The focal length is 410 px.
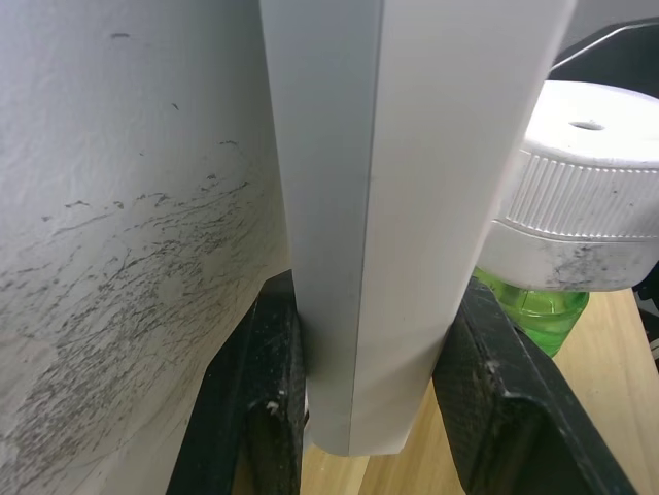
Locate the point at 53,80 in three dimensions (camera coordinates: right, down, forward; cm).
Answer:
(-4.1, -2.4, 6.1)

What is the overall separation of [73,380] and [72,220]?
0.036 metres

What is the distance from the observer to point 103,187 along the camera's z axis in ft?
0.229

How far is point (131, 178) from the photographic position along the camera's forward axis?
0.073m

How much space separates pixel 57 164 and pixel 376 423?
0.264 ft

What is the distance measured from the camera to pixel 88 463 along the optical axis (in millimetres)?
95

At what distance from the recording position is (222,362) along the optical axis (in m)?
0.064

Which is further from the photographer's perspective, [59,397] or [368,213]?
[59,397]

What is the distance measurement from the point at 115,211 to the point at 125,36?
0.029m

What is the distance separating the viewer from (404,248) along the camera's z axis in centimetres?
5.8

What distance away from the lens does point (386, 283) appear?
61 mm

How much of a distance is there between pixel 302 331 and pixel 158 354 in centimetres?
4.9

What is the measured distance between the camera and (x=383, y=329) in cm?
6.8

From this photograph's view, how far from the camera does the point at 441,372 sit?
7.5cm

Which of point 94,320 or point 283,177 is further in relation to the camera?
point 94,320

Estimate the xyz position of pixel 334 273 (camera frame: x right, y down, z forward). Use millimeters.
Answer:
(1, 5, 62)

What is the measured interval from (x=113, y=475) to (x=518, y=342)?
0.105 m

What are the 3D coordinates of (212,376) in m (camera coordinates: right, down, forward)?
(-0.017, 0.020, 0.062)

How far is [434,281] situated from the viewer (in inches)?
2.42

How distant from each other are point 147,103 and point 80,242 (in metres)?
0.027
